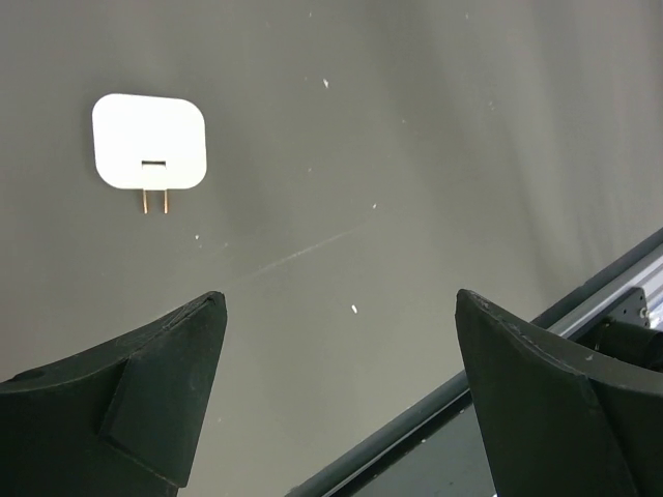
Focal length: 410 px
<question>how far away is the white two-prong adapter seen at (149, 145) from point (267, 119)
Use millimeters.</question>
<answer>Approx. 88 millimeters</answer>
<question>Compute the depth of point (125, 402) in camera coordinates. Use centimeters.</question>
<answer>Approx. 8.3 centimeters</answer>
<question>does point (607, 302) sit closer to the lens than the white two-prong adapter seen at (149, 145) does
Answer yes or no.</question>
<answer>No</answer>
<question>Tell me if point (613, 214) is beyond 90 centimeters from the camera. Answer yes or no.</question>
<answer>No</answer>
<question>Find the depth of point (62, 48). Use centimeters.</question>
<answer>Approx. 24.1 centimeters</answer>
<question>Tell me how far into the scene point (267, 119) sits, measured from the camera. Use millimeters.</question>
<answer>Approx. 302 millimeters</answer>
